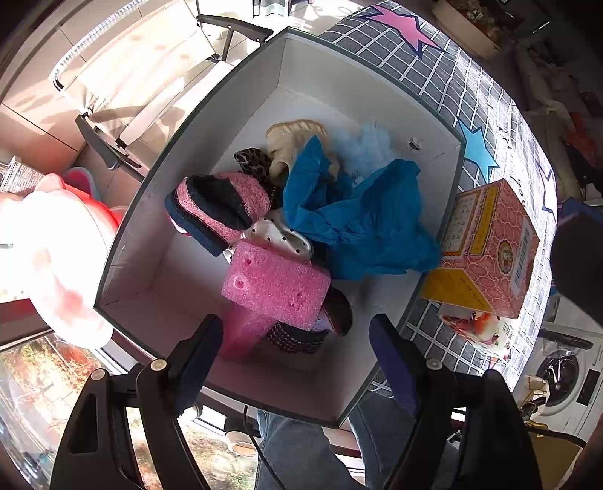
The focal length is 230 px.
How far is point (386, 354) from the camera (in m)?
0.087
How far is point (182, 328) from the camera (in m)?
0.177
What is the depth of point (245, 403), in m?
0.130
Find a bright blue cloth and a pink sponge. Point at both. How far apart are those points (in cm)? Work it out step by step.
Bright blue cloth: pixel (371, 230), depth ≈ 15.6 cm
Pink sponge: pixel (262, 281), depth ≈ 15.6 cm
Offset in the image plane ≈ 8.4 cm
Depth offset = 15.6 − 15.6 = 0.0 cm
Straight-line distance = √(offset in the image plane² + depth offset²) = √(8.4² + 0.0²) = 8.4 cm
